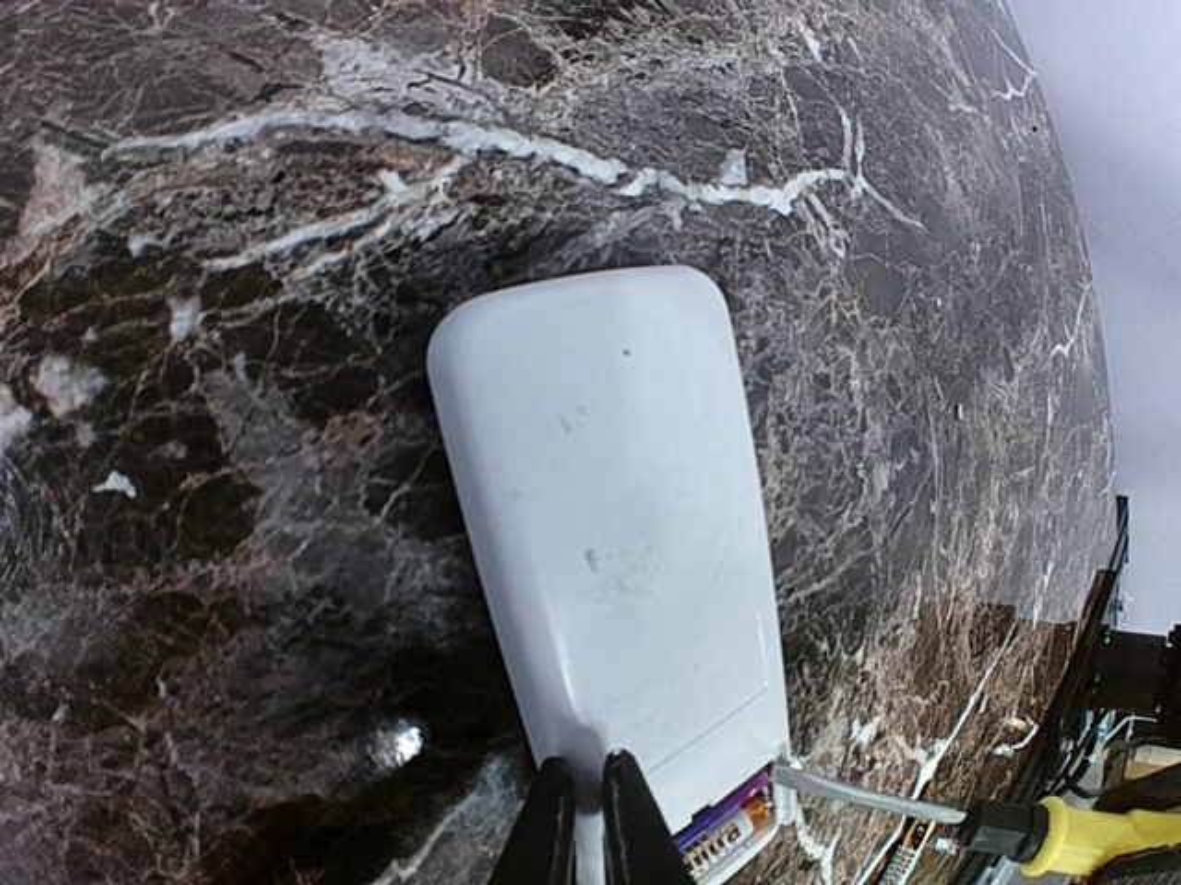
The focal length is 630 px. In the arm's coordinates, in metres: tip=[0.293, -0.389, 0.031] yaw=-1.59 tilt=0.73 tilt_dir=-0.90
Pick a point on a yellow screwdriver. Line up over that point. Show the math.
Yellow screwdriver: pixel (1052, 837)
Where the gripper would land: (533, 741)
Offset right in the image ≈ 0.082 m
Offset up in the image ≈ -0.033 m
Image right, in the arm's axes = (cos(yaw), sin(yaw)) = (cos(-1.59), sin(-1.59)) = (-0.019, -1.000)
Image up, in the arm's axes = (-sin(yaw), cos(yaw)) = (1.000, -0.019)
Move = offset right · image right + offset up · image up = 0.082 · (-0.019, -1.000) + (-0.033) · (1.000, -0.019) = (-0.035, -0.081) m
Target = tip + move = (0.293, -0.389) + (-0.035, -0.081) = (0.258, -0.470) m
Length of the move = √((-0.035)² + (-0.081)²) = 0.088 m
Lined up already (within 0.02 m)? 0.088 ≥ 0.02, so no
